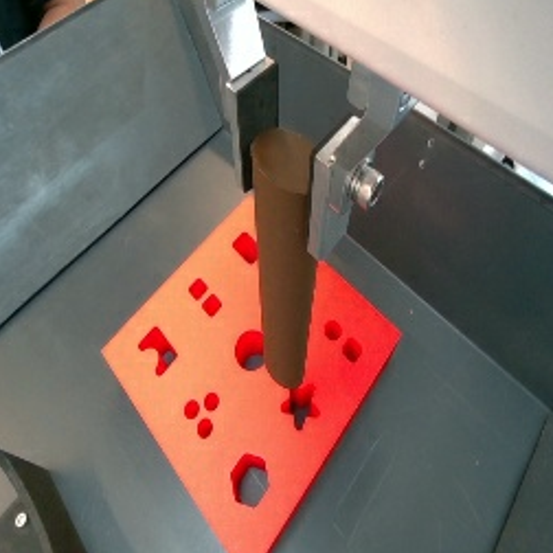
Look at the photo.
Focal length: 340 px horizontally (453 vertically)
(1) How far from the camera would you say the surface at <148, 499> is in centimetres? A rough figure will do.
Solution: 35
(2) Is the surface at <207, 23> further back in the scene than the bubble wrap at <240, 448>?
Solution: Can't see any bubble wrap
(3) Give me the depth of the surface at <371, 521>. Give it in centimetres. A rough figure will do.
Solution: 33
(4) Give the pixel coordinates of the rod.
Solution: <281, 257>
